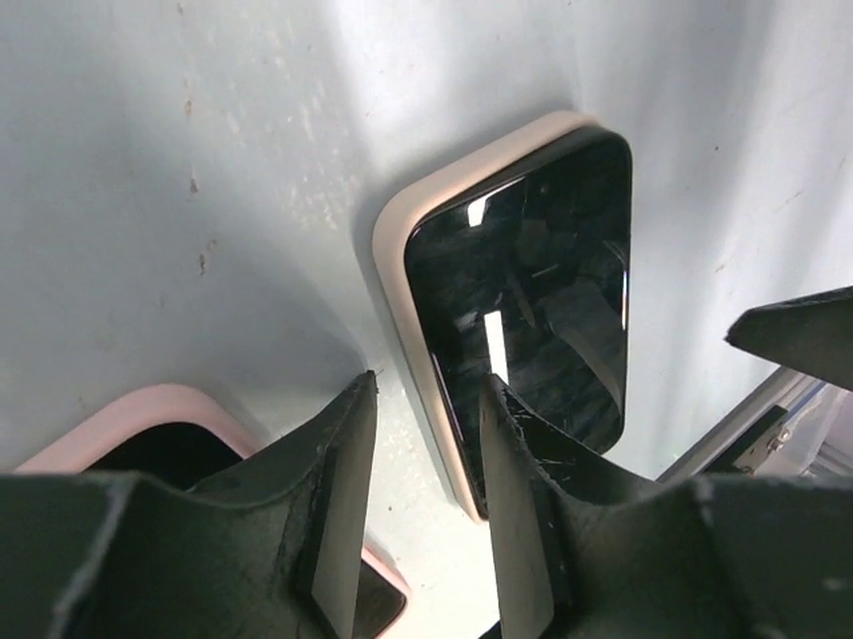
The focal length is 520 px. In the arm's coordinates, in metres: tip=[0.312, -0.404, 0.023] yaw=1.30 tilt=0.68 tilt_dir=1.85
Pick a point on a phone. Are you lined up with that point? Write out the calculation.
Phone: at (501, 253)
Spot straight below the gripper: (419, 380)
Offset right in the image ≈ 0.023 m
Offset up in the image ≈ 0.037 m
Image right, in the arm's axes = (cos(yaw), sin(yaw)) = (cos(1.30), sin(1.30)) = (0.267, 0.964)
Image up, in the arm's axes = (-sin(yaw), cos(yaw)) = (-0.964, 0.267)
Move = offset right × image right + offset up × image up = 0.023 × (0.267, 0.964) + 0.037 × (-0.964, 0.267) = (-0.030, 0.032) m
Target = tip + move = (0.312, -0.404) + (-0.030, 0.032) = (0.282, -0.372) m
Distance to move = √((-0.030)² + 0.032²) = 0.044 m
Lined up (within 0.02 m)? 0.044 ≥ 0.02, so no
